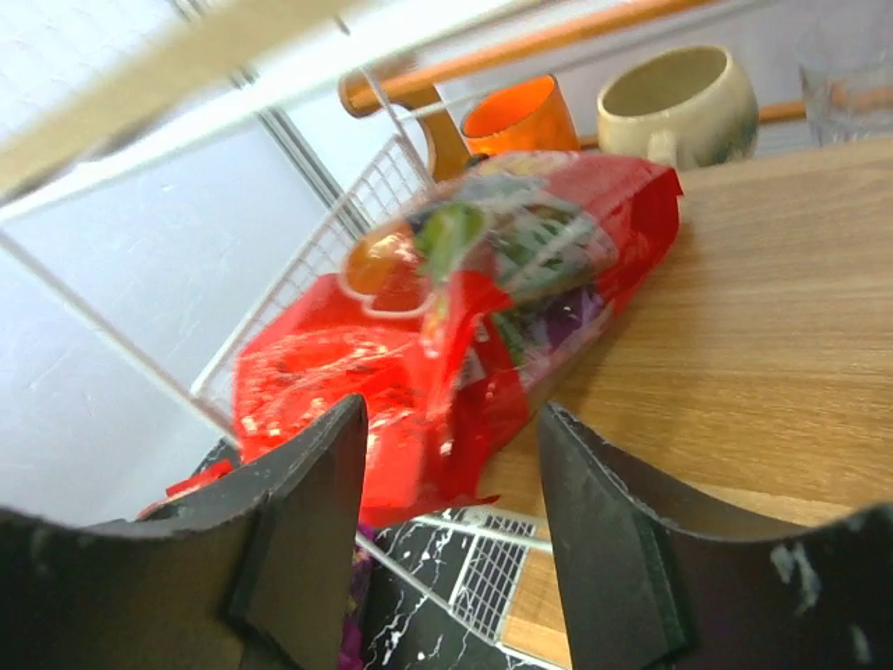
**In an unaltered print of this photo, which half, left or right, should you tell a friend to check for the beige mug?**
right

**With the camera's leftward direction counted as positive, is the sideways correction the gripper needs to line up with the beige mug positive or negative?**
negative

